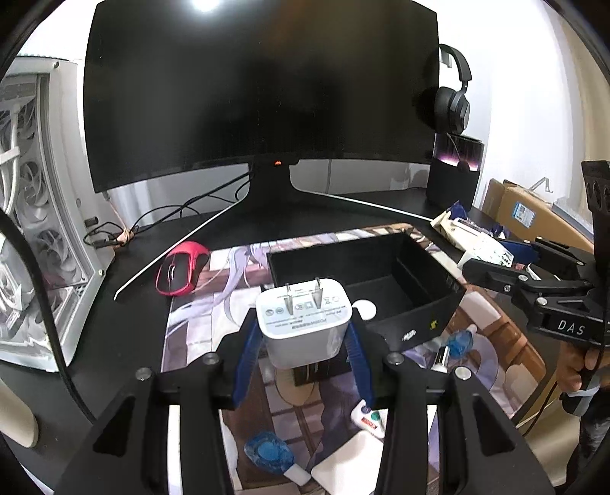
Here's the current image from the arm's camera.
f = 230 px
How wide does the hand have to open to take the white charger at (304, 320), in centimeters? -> approx. 4.1 cm
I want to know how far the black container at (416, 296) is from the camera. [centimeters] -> approx. 26.1 cm
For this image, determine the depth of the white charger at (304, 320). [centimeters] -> approx. 9.7 cm
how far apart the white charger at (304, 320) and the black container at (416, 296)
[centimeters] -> approx. 21.6 cm
